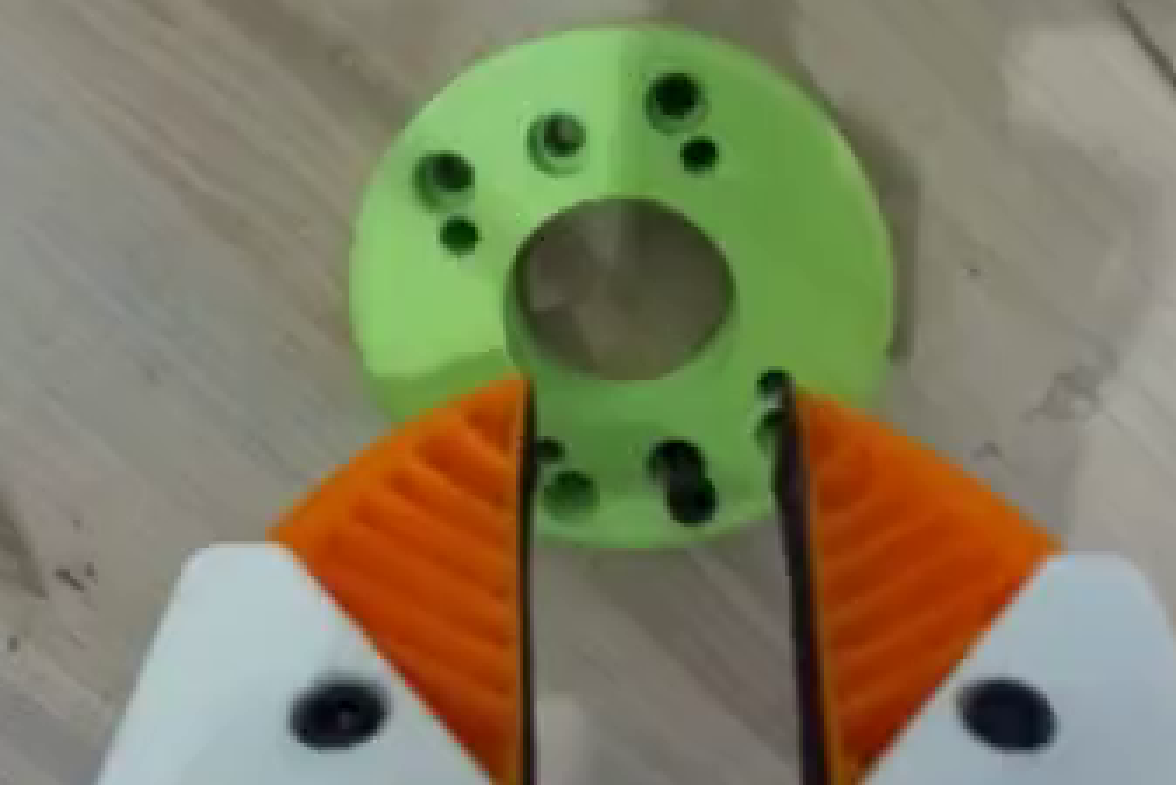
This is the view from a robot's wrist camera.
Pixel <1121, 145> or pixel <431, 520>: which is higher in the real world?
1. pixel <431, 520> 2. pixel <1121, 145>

1

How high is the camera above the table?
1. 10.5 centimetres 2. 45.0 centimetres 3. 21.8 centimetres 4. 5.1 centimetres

3

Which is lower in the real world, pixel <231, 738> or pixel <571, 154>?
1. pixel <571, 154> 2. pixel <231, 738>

1

